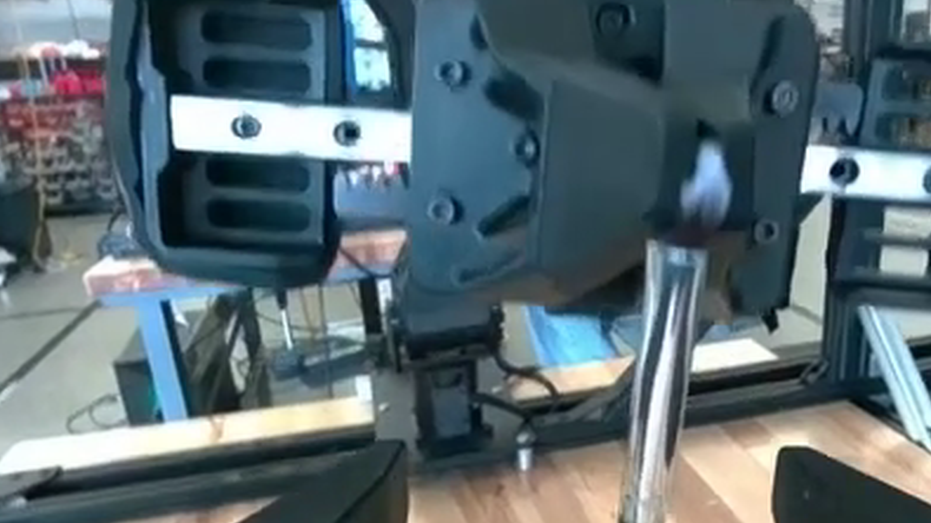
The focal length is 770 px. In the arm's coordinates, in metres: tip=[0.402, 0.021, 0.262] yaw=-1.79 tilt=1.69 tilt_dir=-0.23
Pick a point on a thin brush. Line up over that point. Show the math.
Thin brush: at (649, 439)
Going straight down, the gripper lands at: (601, 492)
Gap right in the image ~ 0.006 m
Gap up in the image ~ -0.013 m, after correcting for the viewing angle (in raw pixels, the point is above the landing spot)
Image right, in the arm's axes = (cos(yaw), sin(yaw)) = (cos(-1.79), sin(-1.79)) = (-0.217, -0.976)
Image up, in the arm's axes = (-sin(yaw), cos(yaw)) = (0.976, -0.217)
Move = gap right * image right + gap up * image up = 0.006 * (-0.217, -0.976) + (-0.013) * (0.976, -0.217) = (-0.014, -0.003) m
Target = tip + move = (0.402, 0.021) + (-0.014, -0.003) = (0.388, 0.018) m
Distance to move = sqrt((-0.014)**2 + (-0.003)**2) = 0.014 m
Lined up before the move (within 0.02 m)? 0.014 < 0.02, so yes
